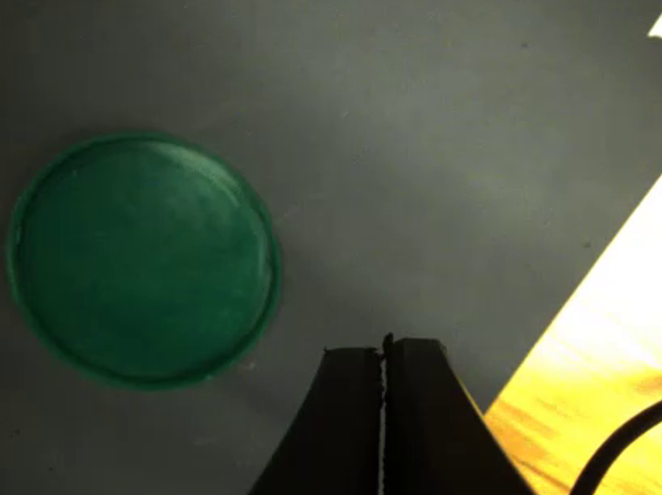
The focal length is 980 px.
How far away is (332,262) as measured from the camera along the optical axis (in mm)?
311

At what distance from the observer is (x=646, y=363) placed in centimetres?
33.2

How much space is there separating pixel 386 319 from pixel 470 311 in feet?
0.090

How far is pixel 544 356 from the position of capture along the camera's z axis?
12.92 inches

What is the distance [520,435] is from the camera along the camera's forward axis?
1.094 ft

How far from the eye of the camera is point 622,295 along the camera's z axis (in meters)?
0.324

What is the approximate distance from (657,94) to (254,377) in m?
0.158

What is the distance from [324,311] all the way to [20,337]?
0.096m

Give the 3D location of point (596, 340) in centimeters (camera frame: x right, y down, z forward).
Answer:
(8.9, 3.1, 32.7)

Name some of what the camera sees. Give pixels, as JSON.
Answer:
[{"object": "green lid", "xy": [144, 262]}]

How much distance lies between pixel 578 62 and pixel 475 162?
0.143ft

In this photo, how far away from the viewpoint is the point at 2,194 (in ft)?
1.005

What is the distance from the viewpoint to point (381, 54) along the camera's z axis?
0.294 metres

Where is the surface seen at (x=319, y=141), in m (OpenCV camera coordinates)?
(-0.003, -0.032, 0.300)

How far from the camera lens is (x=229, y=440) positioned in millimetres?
327
